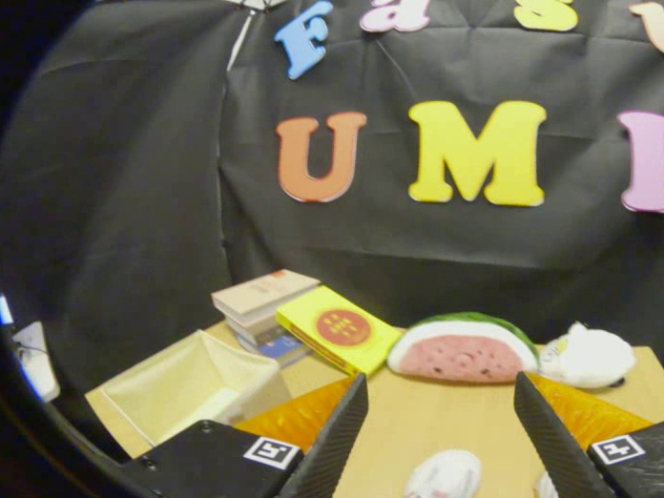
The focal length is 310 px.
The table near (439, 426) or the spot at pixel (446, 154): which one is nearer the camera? table near (439, 426)
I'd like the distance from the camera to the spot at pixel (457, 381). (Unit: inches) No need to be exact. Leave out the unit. 21
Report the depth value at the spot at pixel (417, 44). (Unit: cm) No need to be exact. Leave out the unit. 67
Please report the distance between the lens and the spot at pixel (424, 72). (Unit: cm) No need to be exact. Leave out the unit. 69
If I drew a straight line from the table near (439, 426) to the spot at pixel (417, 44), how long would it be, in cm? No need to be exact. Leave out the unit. 105
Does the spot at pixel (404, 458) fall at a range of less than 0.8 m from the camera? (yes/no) Yes
